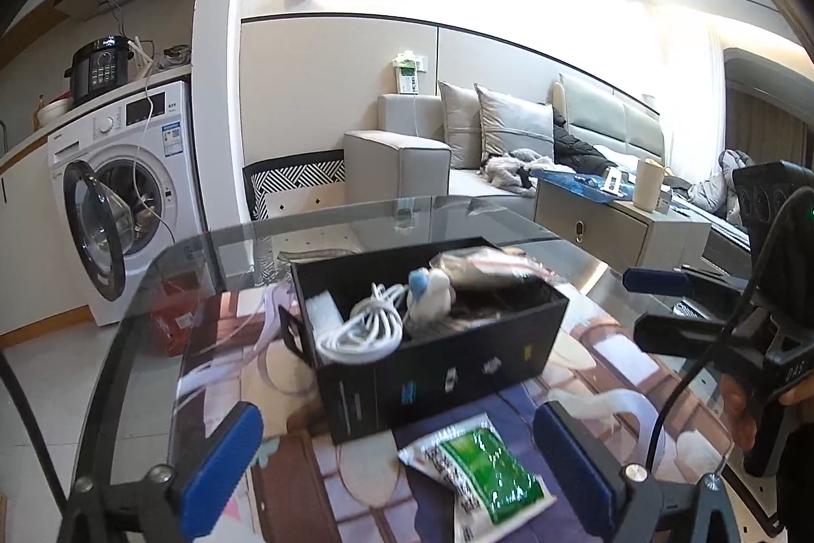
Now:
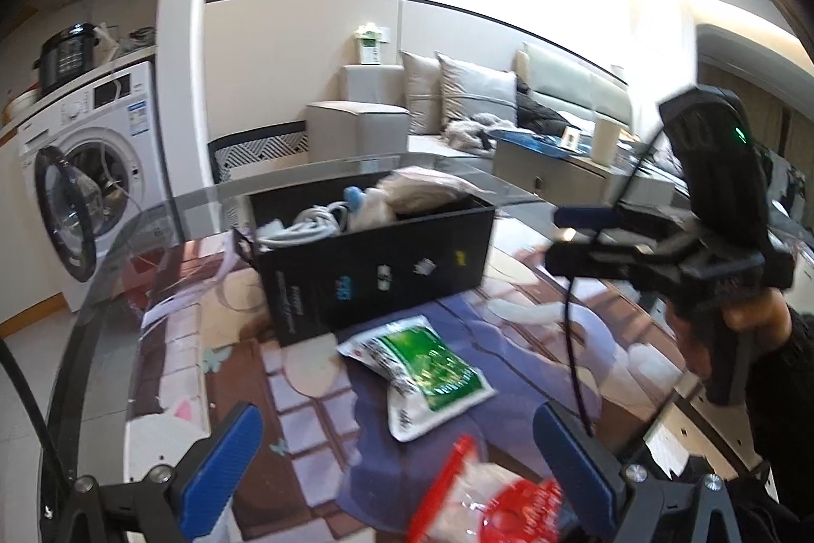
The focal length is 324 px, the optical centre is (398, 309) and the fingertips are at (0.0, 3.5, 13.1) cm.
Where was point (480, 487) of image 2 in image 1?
out of view
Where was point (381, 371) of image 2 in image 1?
[445, 483]
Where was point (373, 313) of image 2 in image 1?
[434, 409]
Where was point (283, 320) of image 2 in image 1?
[341, 423]
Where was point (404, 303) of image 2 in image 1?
[466, 397]
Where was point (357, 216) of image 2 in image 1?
[419, 304]
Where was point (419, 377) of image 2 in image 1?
[483, 491]
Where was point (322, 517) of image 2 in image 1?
out of view
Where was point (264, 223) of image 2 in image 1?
[313, 294]
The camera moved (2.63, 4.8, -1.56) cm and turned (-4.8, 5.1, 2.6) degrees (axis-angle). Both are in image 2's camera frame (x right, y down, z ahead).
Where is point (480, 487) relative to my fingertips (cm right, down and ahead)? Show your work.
Match in image 1: out of view, so can't triangulate
Depth by eye ≈ 11.1 cm
Right of the camera ≈ 3.3 cm
Down from the camera ≈ 7.0 cm
From the fingertips = (right, down, depth) − fingertips = (3.3, 7.0, 11.1) − (0.0, 3.5, 13.1) = (3.3, 3.5, -2.0) cm
If I closed now, would that point be between the fingertips? no
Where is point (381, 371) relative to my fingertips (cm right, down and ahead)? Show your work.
Match in image 1: (445, 483)
Lens distortion: too large to triangulate
Depth by eye ≈ 19.0 cm
Right of the camera = (x − centre x) × depth / focal length = (381 − 398) × 19.0 / 324 = -1.0 cm
Down from the camera = (y − centre y) × depth / focal length = (371 − 309) × 19.0 / 324 = 3.6 cm
From the fingertips = (right, down, depth) − fingertips = (-1.0, 3.6, 19.0) − (0.0, 3.5, 13.1) = (-1.0, 0.1, 5.9) cm
If I closed now, would that point be between the fingertips? no
